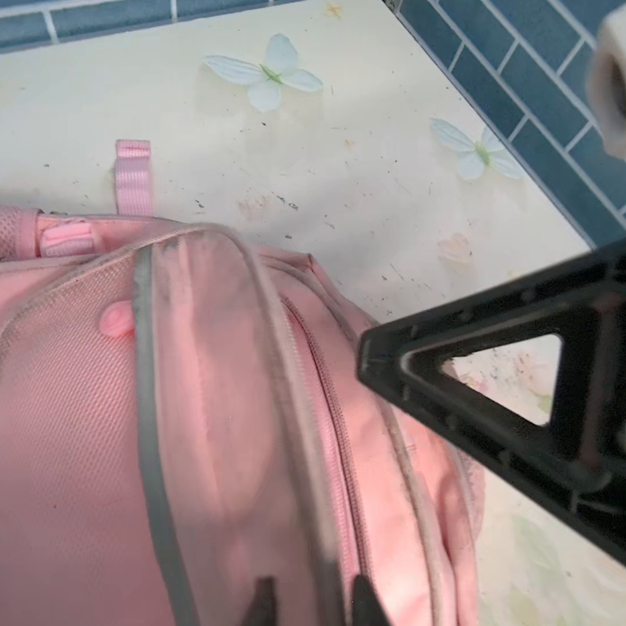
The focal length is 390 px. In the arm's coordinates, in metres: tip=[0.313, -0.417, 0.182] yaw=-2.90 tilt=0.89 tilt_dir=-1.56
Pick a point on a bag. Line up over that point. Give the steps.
Bag: pixel (81, 432)
Spot straight below the gripper: (306, 589)
Gap right in the picture: about -0.078 m
Gap up in the picture: about 0.051 m
Picture right, in the arm's axes = (cos(yaw), sin(yaw)) = (cos(-2.90), sin(-2.90)) = (-0.971, -0.239)
Picture up, in the arm's axes = (-sin(yaw), cos(yaw)) = (0.239, -0.971)
Move = gap right * picture right + gap up * picture up = -0.078 * (-0.971, -0.239) + 0.051 * (0.239, -0.971) = (0.088, -0.031) m
Goal = tip + move = (0.313, -0.417) + (0.088, -0.031) = (0.401, -0.448) m
Distance to move = sqrt(0.088^2 + (-0.031)^2) = 0.093 m
Lined up already (within 0.02 m)? 0.093 >= 0.02, so no
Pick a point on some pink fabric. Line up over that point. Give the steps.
Pink fabric: pixel (131, 163)
Spot straight below the gripper: (306, 589)
Gap right in the picture: about -0.105 m
Gap up in the picture: about 0.280 m
Picture right, in the arm's axes = (cos(yaw), sin(yaw)) = (cos(-2.90), sin(-2.90)) = (-0.971, -0.239)
Picture up, in the arm's axes = (-sin(yaw), cos(yaw)) = (0.239, -0.971)
Move = gap right * picture right + gap up * picture up = -0.105 * (-0.971, -0.239) + 0.280 * (0.239, -0.971) = (0.169, -0.247) m
Goal = tip + move = (0.313, -0.417) + (0.169, -0.247) = (0.482, -0.664) m
Distance to move = sqrt(0.169^2 + (-0.247)^2) = 0.299 m
Lined up already (within 0.02 m)? 0.299 >= 0.02, so no
